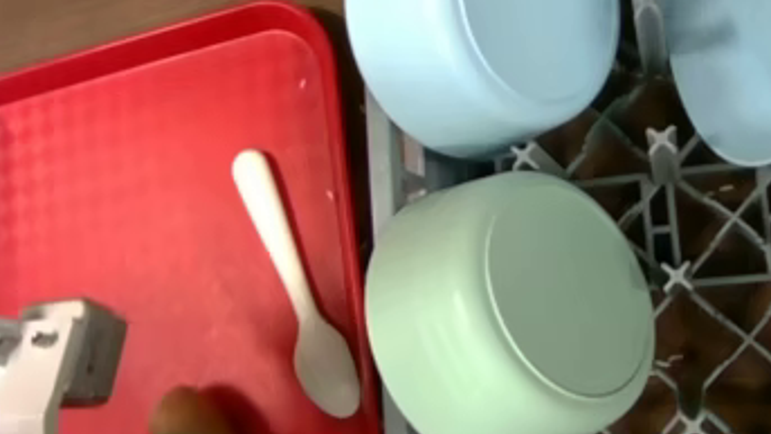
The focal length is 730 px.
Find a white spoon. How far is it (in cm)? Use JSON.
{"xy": [329, 378], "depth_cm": 38.4}
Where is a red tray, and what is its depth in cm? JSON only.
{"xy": [84, 201], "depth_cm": 44.9}
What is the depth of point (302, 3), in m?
0.423
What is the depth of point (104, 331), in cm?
30.6
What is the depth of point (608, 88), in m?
0.360
